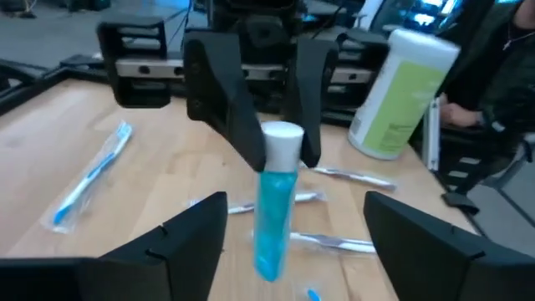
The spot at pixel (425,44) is 205 mm above the table.
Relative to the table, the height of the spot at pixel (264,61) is 203 mm.
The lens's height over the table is 258 mm.
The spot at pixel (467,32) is 228 mm above the table.
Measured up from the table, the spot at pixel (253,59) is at 203 mm.
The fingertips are 183 mm off the table.
